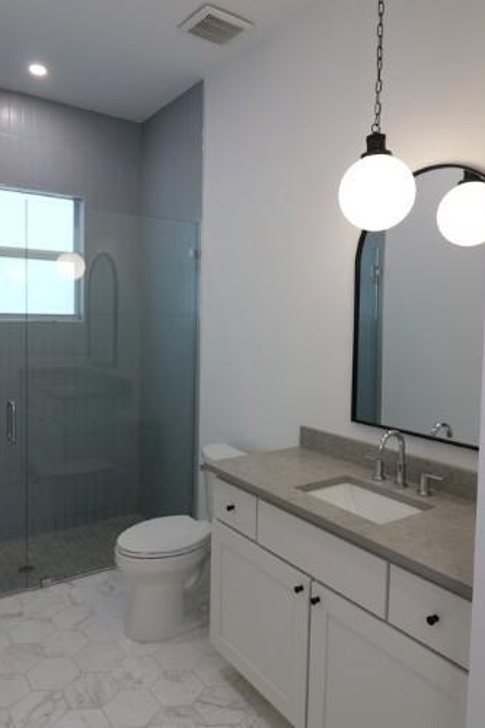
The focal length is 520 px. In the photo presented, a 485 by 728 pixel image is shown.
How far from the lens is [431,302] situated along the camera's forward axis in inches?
74.3

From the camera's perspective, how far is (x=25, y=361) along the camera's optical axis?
286cm

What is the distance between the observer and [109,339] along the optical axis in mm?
3081

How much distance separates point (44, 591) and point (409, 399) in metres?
2.08

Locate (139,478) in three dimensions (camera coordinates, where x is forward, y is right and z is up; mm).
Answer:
(3353, -670, -729)

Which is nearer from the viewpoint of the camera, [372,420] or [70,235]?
[372,420]

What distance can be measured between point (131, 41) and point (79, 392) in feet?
6.18

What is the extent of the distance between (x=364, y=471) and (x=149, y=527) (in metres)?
1.04

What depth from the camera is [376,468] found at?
1960 mm

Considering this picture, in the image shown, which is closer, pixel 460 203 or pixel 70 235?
pixel 460 203

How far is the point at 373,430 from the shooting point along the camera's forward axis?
208 cm

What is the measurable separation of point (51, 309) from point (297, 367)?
56.7 inches

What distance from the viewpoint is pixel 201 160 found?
2.97 metres

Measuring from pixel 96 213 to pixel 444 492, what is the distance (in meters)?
2.29

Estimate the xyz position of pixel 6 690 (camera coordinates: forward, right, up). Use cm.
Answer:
(196, -89, -122)

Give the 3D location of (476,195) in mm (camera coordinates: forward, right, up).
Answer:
(1714, 757, 549)

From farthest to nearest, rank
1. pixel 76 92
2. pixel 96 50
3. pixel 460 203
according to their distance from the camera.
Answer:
pixel 76 92 → pixel 96 50 → pixel 460 203

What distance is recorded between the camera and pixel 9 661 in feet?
6.98

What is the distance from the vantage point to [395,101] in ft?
6.34

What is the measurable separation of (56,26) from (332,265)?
5.56ft

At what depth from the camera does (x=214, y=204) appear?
2.89 m

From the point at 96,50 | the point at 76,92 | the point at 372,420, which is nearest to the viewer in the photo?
the point at 372,420
